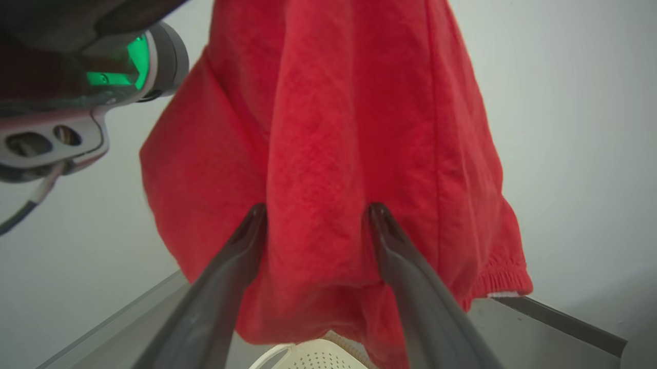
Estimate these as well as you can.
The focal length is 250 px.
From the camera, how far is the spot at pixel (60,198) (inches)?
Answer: 19.3
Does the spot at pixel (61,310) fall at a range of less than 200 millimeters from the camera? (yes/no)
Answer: No.
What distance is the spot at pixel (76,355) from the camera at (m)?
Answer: 0.543
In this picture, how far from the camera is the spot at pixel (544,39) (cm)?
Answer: 32.5
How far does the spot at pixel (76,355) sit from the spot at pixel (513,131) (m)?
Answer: 1.026
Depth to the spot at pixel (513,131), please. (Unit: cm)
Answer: 40.5
